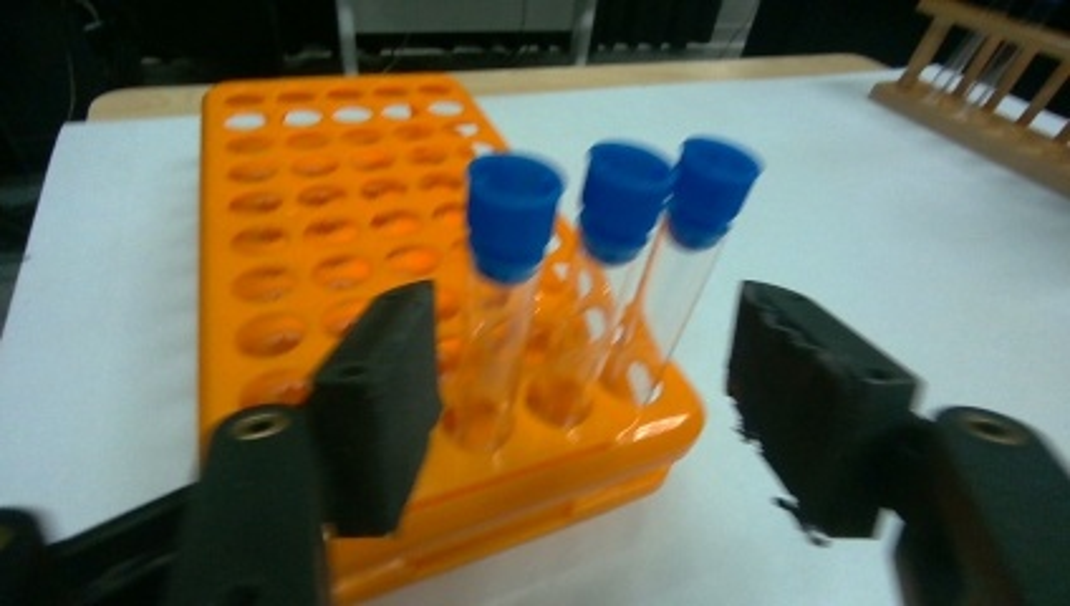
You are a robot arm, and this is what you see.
Query: How long do you think the blue cap at pixel column 513, row 185 is?
Result: Probably 2.2 centimeters.
Query: Compare the depth of the orange rack at pixel column 336, row 157 and the blue cap at pixel column 513, row 185; which is closer to the camera?
Result: The blue cap is closest.
Query: How far is the blue cap at pixel column 513, row 185 to the orange rack at pixel column 336, row 157?
Result: Just about 16.1 centimeters.
